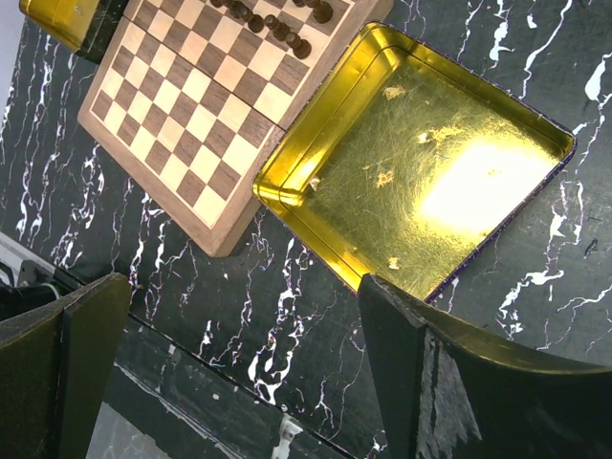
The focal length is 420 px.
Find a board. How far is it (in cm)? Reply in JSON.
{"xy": [201, 86], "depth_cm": 42.9}
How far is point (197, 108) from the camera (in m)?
0.430
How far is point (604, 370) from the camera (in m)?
0.044
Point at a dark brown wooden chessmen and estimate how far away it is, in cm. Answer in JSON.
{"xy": [296, 43], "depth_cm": 35.4}
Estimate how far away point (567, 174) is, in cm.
28.8
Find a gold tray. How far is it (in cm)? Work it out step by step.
Position in the image: (415, 155)
Opposite edges: (310, 101), (492, 233)
Size in the image = √((492 − 310)² + (233 − 101)²) = 225 px
True size ≈ 17.3 cm
Depth = focal length × true size / size in the image = 420 × 17.3 / 225 = 32.3 cm
